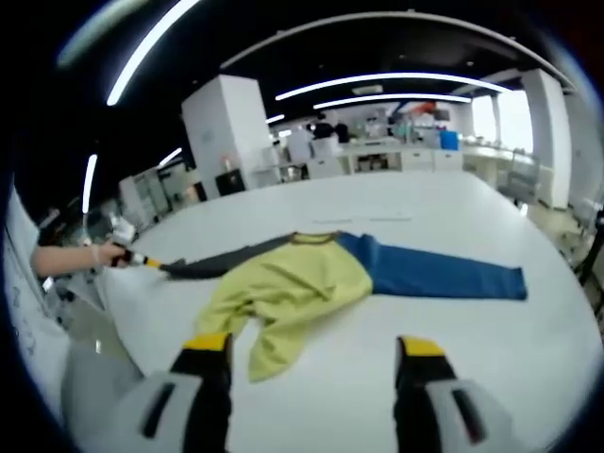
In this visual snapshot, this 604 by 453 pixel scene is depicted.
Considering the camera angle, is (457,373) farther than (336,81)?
No

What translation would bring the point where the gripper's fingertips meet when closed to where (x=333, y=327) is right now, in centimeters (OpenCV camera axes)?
(2.2, 6.3, 13.9)

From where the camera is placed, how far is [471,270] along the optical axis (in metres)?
0.27

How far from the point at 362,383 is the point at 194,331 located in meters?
0.30

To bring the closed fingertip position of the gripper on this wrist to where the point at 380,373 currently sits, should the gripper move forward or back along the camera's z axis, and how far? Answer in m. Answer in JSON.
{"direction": "forward", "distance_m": 0.059}

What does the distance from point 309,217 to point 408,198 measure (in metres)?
0.35

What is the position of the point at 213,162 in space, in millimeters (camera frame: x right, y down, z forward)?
(-1537, -1304, 2677)

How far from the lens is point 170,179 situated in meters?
4.82

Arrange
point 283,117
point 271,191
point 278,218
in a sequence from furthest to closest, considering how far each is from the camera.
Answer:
point 283,117 → point 271,191 → point 278,218

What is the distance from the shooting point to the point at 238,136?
2.47m

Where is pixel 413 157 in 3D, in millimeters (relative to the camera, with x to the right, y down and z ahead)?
(1204, -1023, 1918)

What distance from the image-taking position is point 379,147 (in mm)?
2428

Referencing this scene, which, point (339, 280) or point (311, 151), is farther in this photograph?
point (311, 151)

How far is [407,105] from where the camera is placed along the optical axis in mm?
4676

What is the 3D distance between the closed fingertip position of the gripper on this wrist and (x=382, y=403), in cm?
13.7

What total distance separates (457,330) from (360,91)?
6.77 meters

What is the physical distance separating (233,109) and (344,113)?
14.748 feet

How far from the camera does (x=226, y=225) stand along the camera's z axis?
790 mm

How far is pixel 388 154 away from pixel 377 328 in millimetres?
5038

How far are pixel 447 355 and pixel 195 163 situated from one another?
3.70 metres

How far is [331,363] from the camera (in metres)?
0.21

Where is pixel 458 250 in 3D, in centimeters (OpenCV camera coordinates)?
(30.8, 1.2, 33.0)

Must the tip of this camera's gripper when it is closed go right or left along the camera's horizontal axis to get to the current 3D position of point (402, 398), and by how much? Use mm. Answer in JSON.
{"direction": "right", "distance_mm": 29}

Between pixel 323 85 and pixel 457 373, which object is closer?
pixel 457 373

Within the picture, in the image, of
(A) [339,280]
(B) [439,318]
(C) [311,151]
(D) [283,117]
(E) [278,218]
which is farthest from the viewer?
(D) [283,117]

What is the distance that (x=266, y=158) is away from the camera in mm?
2603

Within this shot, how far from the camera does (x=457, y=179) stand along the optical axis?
71.3cm
